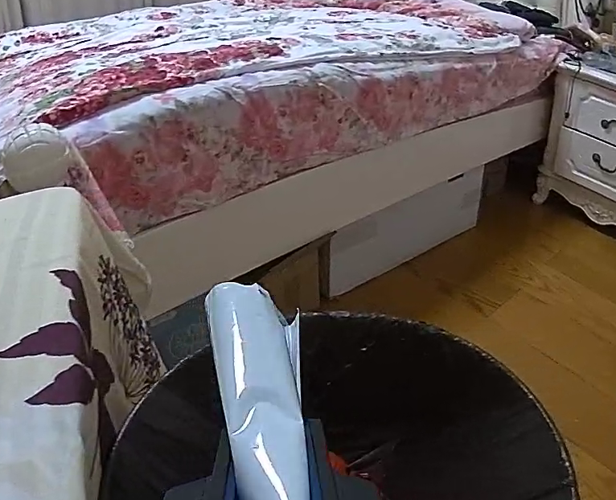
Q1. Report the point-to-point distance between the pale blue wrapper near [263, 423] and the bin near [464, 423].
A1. 26.1 cm

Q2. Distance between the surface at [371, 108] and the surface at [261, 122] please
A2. 28.0 cm

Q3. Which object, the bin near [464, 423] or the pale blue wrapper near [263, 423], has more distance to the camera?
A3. the bin

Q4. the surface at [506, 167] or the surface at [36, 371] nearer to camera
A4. the surface at [36, 371]

